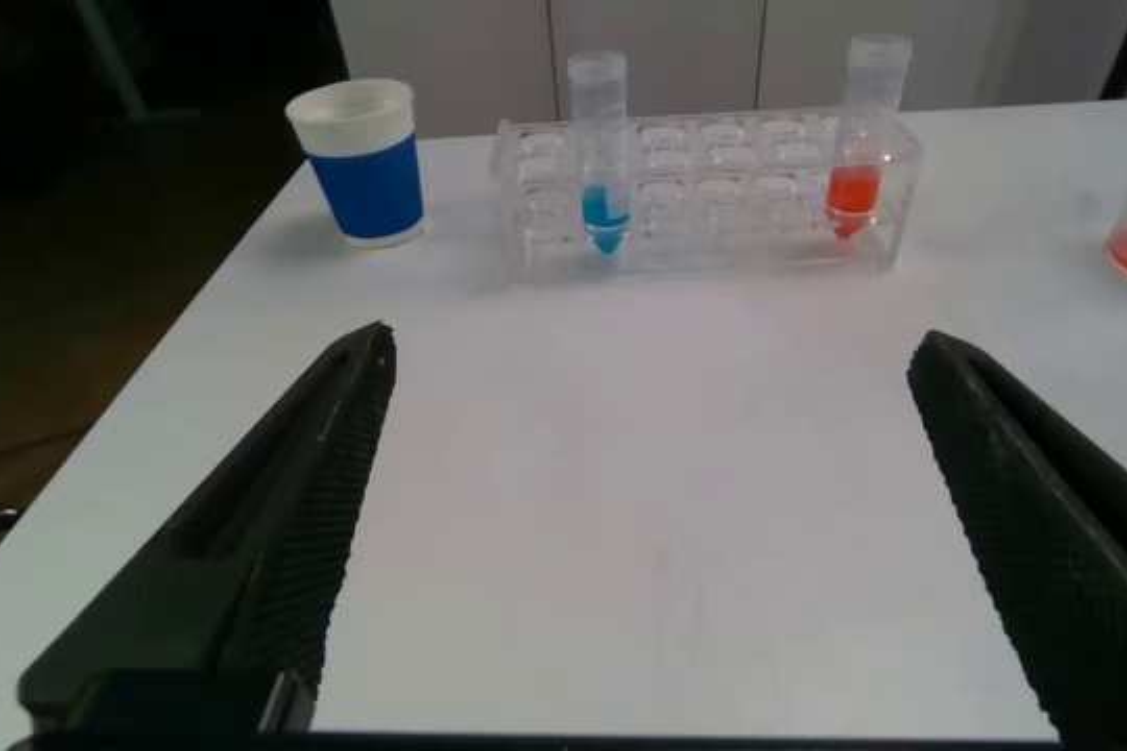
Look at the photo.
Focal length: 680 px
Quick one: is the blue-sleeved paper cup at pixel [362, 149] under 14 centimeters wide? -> yep
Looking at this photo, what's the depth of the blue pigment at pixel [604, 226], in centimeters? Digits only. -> 39.7
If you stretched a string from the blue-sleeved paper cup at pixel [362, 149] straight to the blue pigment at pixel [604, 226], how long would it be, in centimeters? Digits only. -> 15.7
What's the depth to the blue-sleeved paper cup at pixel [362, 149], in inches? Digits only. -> 16.2
